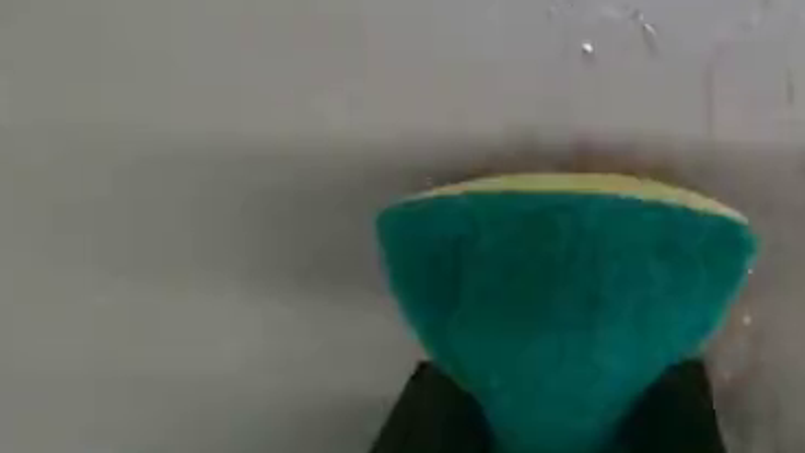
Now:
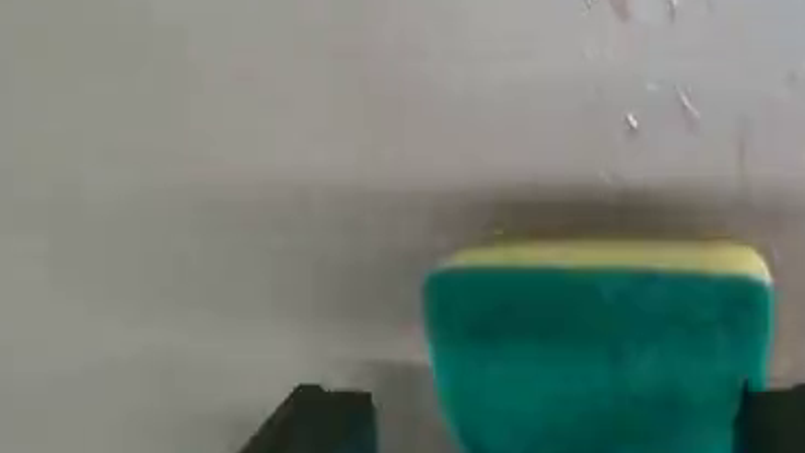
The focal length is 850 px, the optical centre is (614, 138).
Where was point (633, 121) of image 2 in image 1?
[589, 48]
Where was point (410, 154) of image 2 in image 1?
[341, 80]
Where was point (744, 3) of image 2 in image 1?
out of view
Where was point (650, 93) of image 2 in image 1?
[609, 16]
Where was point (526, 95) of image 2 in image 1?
[471, 16]
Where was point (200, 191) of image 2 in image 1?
[106, 119]
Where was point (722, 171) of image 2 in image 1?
[687, 105]
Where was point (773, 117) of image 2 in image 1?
[743, 45]
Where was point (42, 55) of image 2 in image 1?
out of view
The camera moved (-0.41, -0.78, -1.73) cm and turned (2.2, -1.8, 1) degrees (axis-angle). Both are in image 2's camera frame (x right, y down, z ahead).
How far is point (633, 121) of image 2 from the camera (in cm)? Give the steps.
In image 1: (589, 48)
Lens distortion: small
With the camera's turn undone = (589, 48) rotated by (-2.2, 1.8, -1) degrees = (614, 81)
Parallax in y = 81 − 121 = -40 px
Pixels from centre = 81 − 138 = -57 px
Depth = (focal length × move down − pixels from centre × move ahead) ÷ parallax = (850 × (-0.78) − (-57) × (-1.73)) ÷ (-40) = (-663 − 98.61) ÷ (-40) = -761.61 ÷ (-40) = 19.0 cm
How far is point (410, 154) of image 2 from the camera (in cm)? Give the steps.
In image 1: (341, 80)
Lens distortion: small
With the camera's turn undone = (341, 80) rotated by (-2.2, 1.8, -1) degrees = (370, 118)
Parallax in x = 370 − 410 = -40 px
Pixels from centre = 370 − 614 = -244 px
Depth = (focal length × move right − pixels from centre × move ahead) ÷ parallax = (850 × (-0.41) − (-244) × (-1.73)) ÷ (-40) = (-348.5 − 422.12) ÷ (-40) = -770.62 ÷ (-40) = 19.3 cm
